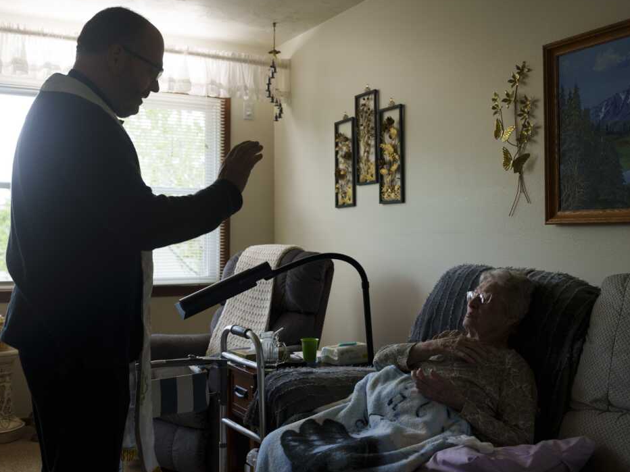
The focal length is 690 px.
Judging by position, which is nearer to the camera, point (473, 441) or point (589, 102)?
point (473, 441)

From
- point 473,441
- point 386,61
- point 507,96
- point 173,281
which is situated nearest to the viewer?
point 473,441

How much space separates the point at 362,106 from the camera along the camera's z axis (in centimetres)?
382

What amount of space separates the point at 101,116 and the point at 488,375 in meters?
1.39

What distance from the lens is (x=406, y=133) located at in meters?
3.45

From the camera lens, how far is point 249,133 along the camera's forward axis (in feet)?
15.8

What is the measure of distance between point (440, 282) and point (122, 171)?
1605 millimetres

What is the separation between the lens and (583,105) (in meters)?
2.50

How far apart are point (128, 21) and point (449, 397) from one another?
1.38 metres

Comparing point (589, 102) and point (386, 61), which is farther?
point (386, 61)

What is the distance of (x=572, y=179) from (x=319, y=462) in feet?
4.61

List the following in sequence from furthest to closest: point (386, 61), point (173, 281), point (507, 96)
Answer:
point (173, 281) > point (386, 61) > point (507, 96)

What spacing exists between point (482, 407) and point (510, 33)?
1.57 metres

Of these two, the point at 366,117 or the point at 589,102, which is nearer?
the point at 589,102

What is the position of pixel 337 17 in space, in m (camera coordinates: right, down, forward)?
(0.13, -1.29, 4.08)

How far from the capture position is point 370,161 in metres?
3.74

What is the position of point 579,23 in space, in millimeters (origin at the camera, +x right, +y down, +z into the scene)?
(964, -773, 2524)

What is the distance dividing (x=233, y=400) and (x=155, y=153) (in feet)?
6.93

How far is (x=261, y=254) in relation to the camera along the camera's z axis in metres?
3.81

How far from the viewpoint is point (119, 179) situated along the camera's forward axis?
135 centimetres

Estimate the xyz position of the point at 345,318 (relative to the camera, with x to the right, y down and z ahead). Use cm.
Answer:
(18, 48, 401)

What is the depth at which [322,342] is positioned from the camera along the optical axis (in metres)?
4.23

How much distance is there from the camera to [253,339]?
239 centimetres
